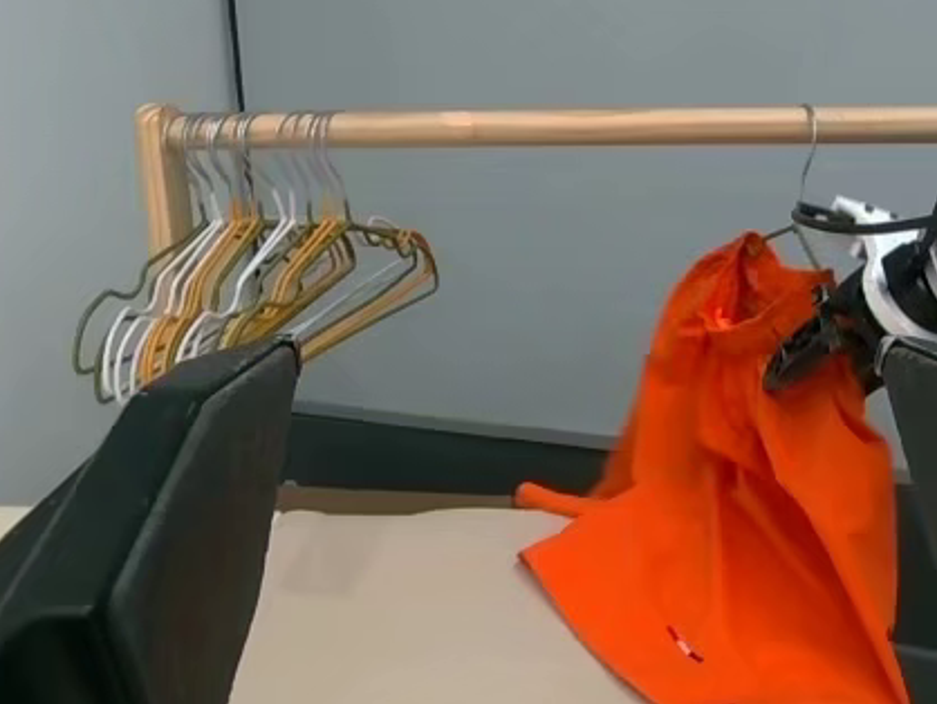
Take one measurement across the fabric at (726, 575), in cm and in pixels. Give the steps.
Physical size ≈ 20.6 cm
Edges: (632, 685), (864, 417)
Size in the image = sqrt((864 - 632)^2 + (685 - 417)^2) = 354 px
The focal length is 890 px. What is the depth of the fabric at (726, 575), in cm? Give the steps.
Distance = focal length * physical size / size in the image = 890 * 20.6 / 354 = 51.8 cm
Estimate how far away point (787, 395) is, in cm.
53.1
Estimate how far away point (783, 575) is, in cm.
52.8
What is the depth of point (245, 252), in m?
0.654
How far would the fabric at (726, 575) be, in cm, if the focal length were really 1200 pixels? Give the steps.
Distance = focal length * physical size / size in the image = 1200 * 20.6 / 354 = 69.8 cm
